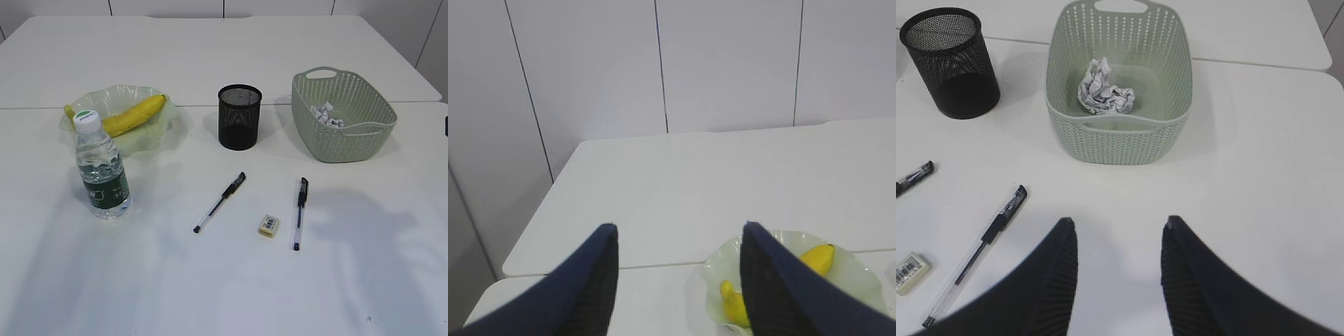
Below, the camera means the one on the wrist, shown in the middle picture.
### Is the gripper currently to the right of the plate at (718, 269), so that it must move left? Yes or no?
No

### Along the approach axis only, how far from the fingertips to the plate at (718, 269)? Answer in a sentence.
The approach depth from the fingertips to the plate at (718, 269) is about 11.7 in.

